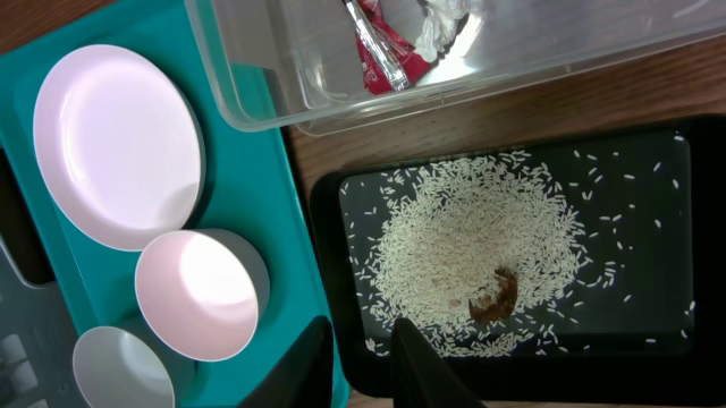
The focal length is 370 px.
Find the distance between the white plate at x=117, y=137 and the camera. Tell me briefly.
The camera is 34.8 cm from the white plate at x=117, y=137.

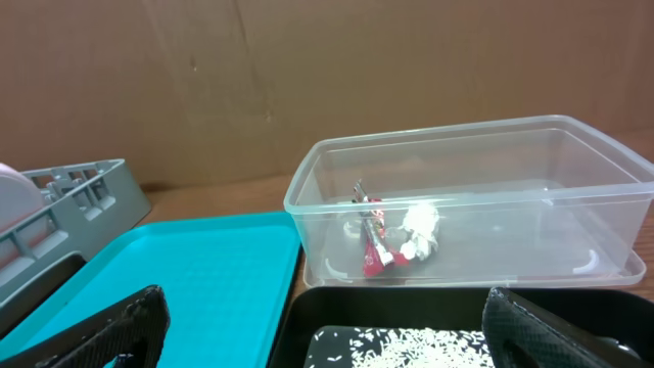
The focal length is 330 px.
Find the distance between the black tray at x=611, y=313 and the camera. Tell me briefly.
The camera is 24.8 cm from the black tray.

